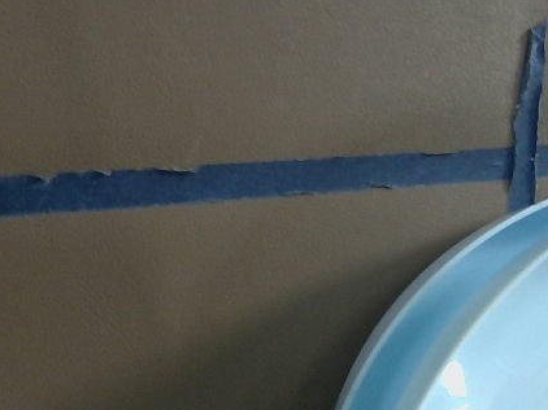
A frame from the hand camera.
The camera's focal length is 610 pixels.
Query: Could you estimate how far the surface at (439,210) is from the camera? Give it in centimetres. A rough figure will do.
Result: I'd say 18 centimetres.
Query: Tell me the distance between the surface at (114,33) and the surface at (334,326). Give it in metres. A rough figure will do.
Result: About 0.10 metres, straight-line.
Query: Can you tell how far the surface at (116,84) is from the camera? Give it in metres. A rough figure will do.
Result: 0.15 metres.
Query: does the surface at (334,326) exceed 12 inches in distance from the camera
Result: no
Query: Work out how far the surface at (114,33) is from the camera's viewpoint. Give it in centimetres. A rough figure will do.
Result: Somewhere near 15 centimetres.
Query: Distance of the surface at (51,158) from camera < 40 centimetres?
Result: yes
